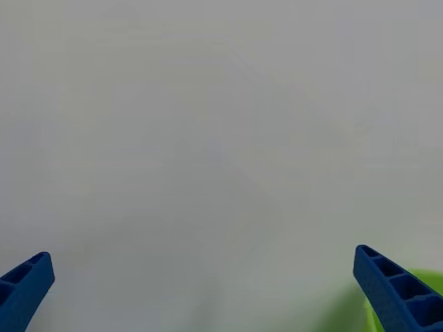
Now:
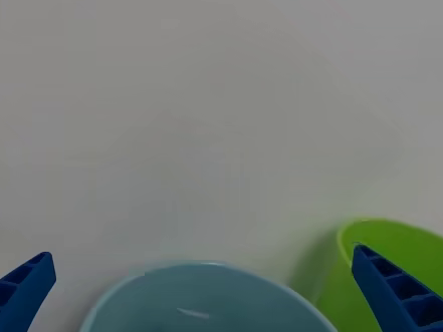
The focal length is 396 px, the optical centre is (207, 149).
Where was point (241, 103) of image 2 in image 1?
[227, 159]
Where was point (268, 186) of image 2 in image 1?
[273, 250]
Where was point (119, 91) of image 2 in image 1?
[40, 164]
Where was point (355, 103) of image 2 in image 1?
[389, 140]
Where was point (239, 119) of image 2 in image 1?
[225, 179]
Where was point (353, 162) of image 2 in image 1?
[387, 210]
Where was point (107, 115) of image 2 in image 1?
[28, 196]
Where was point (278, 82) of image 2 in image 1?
[279, 127]
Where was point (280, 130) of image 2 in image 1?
[286, 185]
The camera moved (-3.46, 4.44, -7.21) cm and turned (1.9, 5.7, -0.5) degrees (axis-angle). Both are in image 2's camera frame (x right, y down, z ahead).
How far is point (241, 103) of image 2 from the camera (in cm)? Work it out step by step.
In image 1: (227, 159)
Lens distortion: small
With the camera's turn undone = (227, 159) rotated by (-1.9, -5.7, 0.5) degrees = (187, 172)
Disparity in y = 172 - 103 = 69 px
Pixels from centre = 172 - 149 = 23 px
Depth = (focal length * move down - pixels from centre * move ahead) / disparity = (396 * 4.44 - 23 * (-7.21)) / 69 = (1758.24 - (-165.83)) / 69 = 1924.07 / 69 = 27.9 cm
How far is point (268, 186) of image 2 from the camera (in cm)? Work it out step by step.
In image 1: (273, 250)
Lens distortion: small
With the camera's turn undone = (273, 250) rotated by (-1.9, -5.7, 0.5) degrees = (233, 263)
Disparity in y = 263 - 186 = 77 px
Pixels from centre = 263 - 149 = 114 px
Depth = (focal length * move down - pixels from centre * move ahead) / disparity = (396 * 4.44 - 114 * (-7.21)) / 77 = (1758.24 - (-821.94)) / 77 = 2580.18 / 77 = 33.5 cm
